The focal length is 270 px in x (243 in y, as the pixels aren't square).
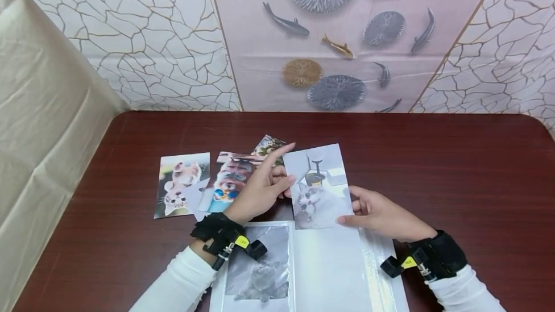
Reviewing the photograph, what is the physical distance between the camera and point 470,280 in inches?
13.54

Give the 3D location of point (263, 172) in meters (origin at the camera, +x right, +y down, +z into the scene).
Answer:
(-0.024, 0.030, 0.454)

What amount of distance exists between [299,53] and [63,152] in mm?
486

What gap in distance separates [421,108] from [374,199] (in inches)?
13.19

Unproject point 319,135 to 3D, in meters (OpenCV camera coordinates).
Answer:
(0.096, -0.053, 0.630)

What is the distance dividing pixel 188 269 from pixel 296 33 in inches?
17.27

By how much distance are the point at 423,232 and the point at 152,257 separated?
44.0 centimetres

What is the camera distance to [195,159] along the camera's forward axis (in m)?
0.593

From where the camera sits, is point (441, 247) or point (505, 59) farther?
point (505, 59)

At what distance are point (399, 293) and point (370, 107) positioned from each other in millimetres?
419

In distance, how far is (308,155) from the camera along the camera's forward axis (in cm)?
47.9

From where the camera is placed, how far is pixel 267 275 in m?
0.439

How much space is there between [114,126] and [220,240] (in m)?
0.457

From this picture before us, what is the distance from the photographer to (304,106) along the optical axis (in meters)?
0.638

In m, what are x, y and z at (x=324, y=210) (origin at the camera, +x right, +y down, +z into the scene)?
(0.079, 0.103, 0.459)

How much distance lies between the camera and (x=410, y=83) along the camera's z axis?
0.546 m

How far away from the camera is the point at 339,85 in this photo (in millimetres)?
566

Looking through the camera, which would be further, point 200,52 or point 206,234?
point 200,52

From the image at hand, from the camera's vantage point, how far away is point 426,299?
0.418 meters

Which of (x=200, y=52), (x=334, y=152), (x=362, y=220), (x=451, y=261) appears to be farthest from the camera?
(x=200, y=52)

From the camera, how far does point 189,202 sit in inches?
20.99

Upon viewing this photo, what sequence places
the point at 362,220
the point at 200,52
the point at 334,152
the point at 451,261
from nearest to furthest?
1. the point at 451,261
2. the point at 362,220
3. the point at 334,152
4. the point at 200,52

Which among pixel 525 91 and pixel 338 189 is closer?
pixel 338 189
